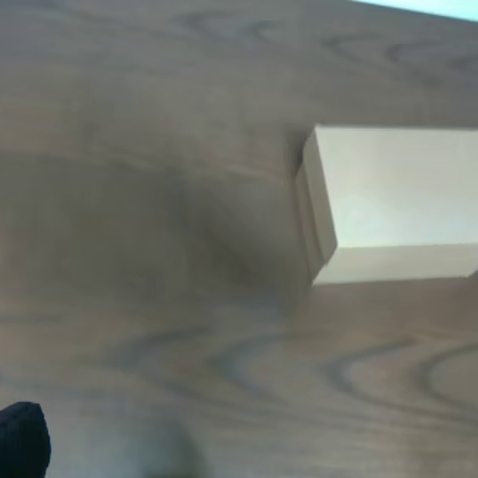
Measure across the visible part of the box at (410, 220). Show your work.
Actual size ≈ 15.9 cm
Opposite edges: (406, 127), (414, 278)
Apparent size = √((414 − 406)² + (278 − 127)²) = 151 px
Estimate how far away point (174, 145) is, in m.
0.56
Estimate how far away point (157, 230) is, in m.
0.52
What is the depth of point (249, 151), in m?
0.58
